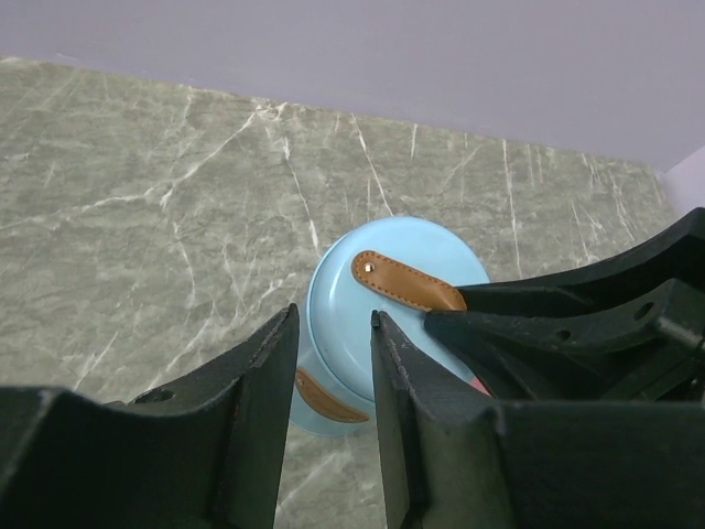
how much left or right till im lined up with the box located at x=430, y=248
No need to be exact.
Right: 5 centimeters.
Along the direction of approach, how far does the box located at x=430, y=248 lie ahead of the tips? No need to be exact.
8 centimeters.
